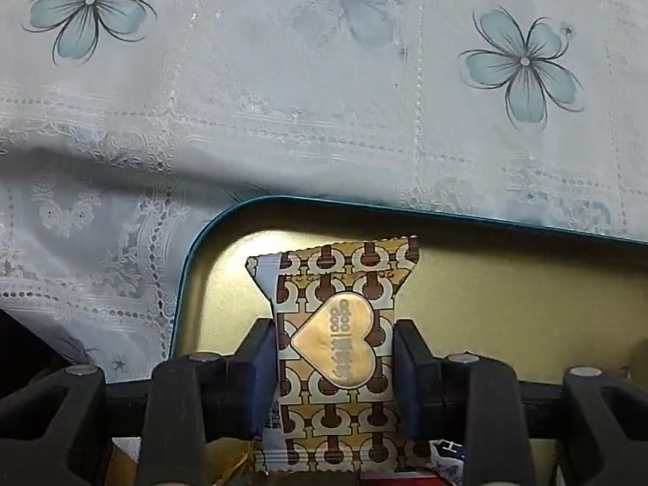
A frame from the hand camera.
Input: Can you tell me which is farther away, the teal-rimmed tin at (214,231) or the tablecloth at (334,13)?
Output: tablecloth
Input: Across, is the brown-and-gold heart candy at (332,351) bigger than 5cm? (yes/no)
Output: No.
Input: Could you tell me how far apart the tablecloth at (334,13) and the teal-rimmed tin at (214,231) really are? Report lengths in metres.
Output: 0.145
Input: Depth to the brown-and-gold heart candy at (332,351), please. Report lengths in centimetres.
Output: 14.5
